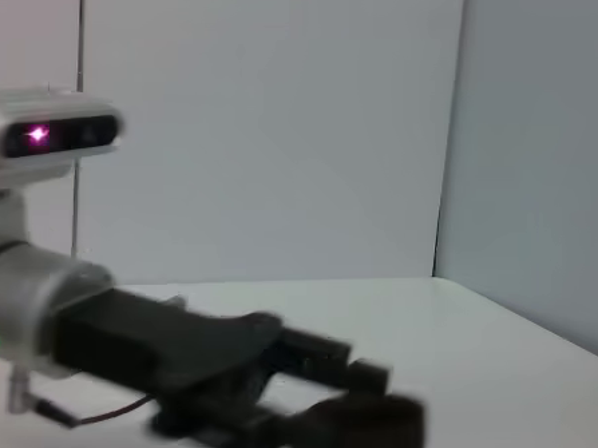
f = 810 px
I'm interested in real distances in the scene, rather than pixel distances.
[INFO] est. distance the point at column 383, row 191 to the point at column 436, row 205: 0.074 metres
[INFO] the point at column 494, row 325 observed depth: 0.777 metres
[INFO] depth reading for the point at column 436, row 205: 0.932 metres
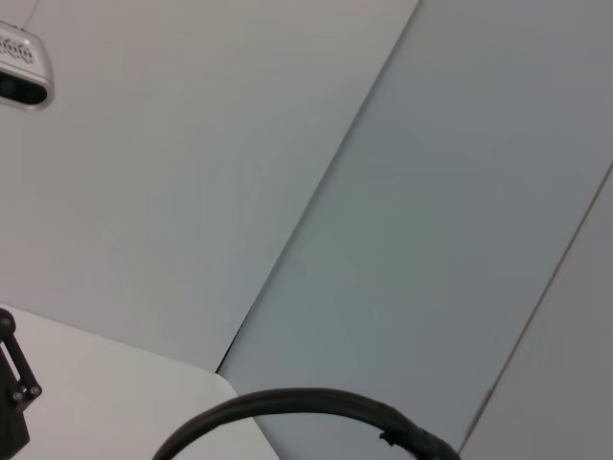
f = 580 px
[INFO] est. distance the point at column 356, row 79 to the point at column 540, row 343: 0.436 metres
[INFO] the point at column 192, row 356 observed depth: 0.803 metres
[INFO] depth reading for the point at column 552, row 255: 0.518 metres
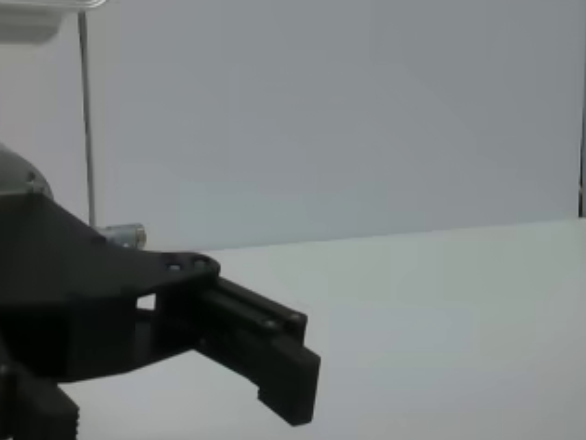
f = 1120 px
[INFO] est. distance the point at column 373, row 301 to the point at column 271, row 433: 0.205 metres
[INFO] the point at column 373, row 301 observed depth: 0.722 metres
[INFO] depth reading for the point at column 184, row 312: 0.379 metres
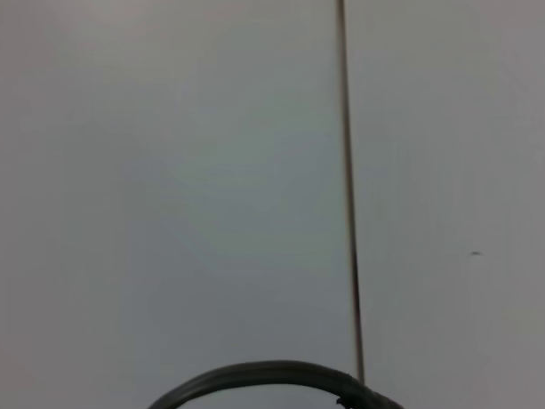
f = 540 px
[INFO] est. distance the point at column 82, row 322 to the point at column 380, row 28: 0.329 metres
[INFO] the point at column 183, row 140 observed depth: 0.417 metres
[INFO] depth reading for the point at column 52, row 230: 0.470 metres
